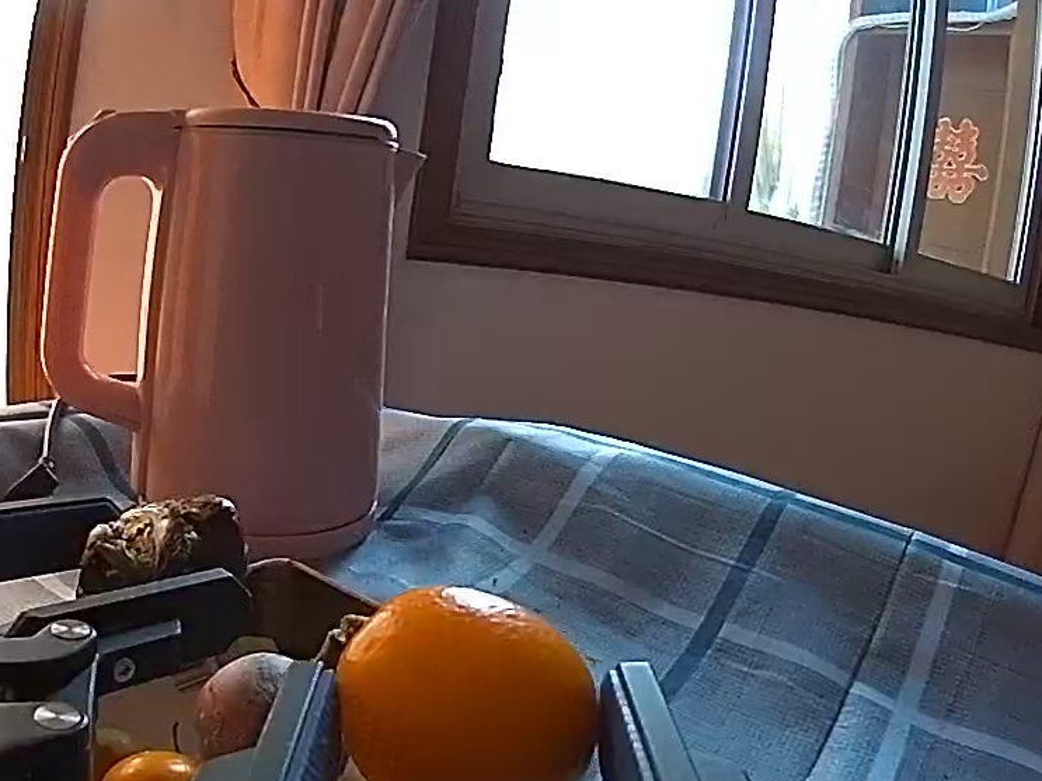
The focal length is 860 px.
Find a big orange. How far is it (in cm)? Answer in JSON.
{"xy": [464, 701], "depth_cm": 11.2}
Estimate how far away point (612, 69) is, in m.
1.33
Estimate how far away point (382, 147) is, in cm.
41.7
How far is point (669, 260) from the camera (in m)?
1.38
